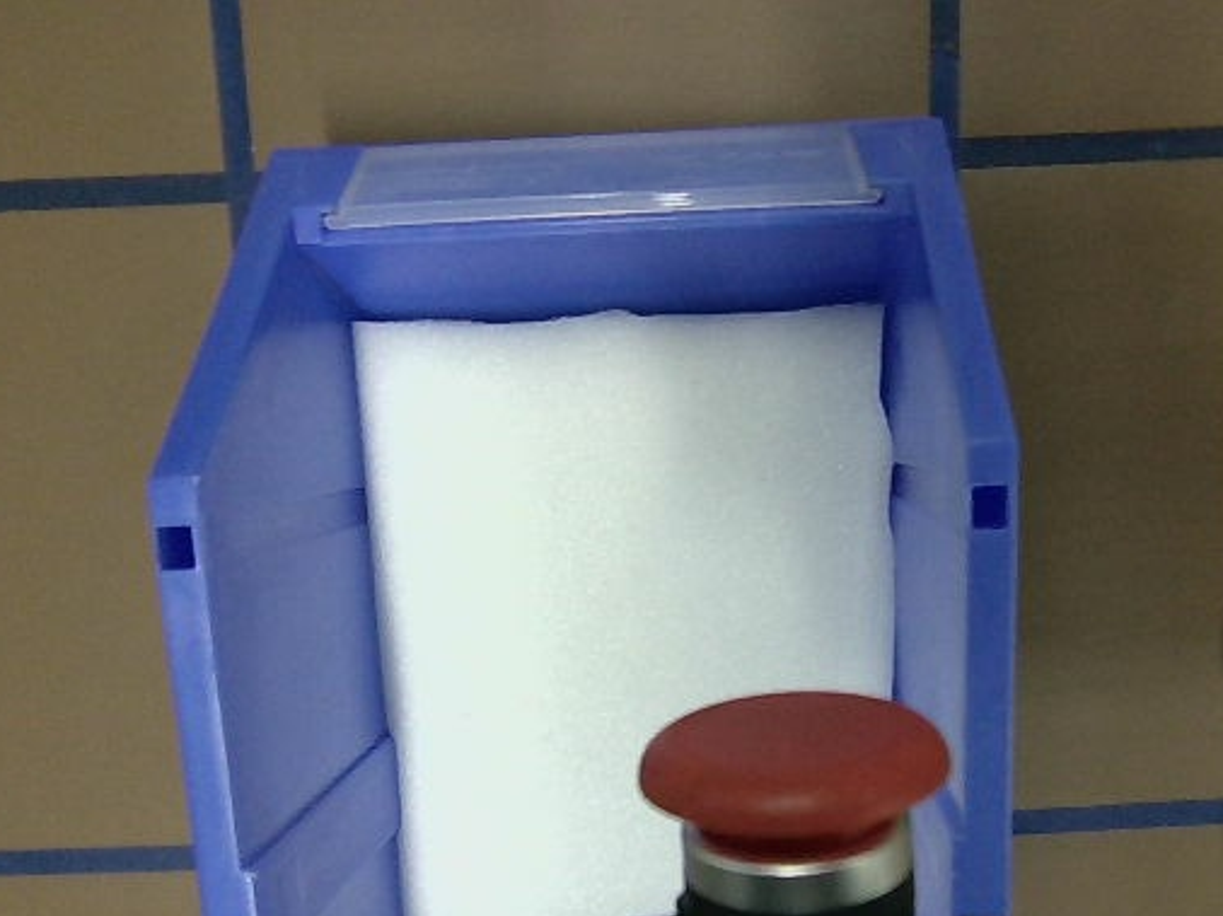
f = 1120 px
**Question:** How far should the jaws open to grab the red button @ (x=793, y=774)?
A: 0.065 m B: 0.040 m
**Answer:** B

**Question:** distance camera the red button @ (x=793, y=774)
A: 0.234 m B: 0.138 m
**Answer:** B

